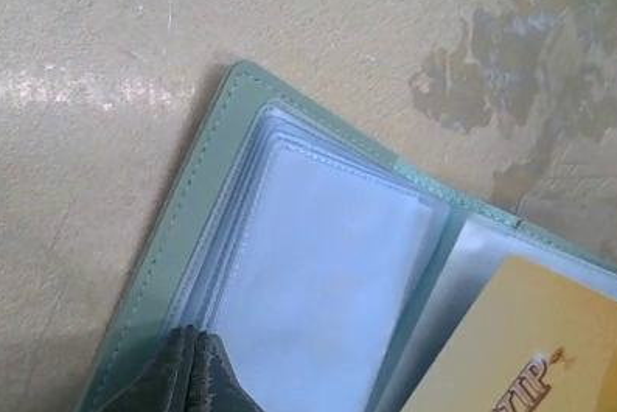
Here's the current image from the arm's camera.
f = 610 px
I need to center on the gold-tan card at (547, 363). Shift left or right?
right
